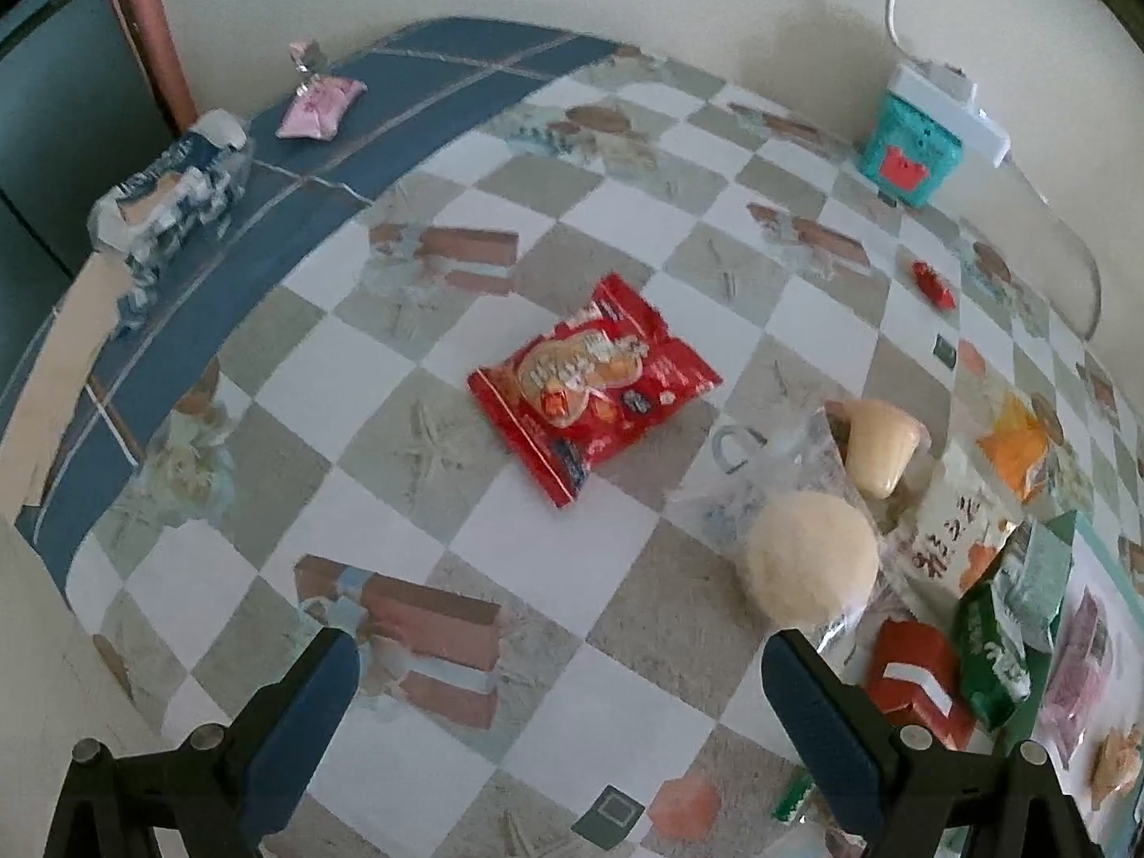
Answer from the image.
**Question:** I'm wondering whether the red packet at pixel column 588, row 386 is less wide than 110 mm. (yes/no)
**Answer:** yes

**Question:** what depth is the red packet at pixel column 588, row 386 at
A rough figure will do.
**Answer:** 191 mm

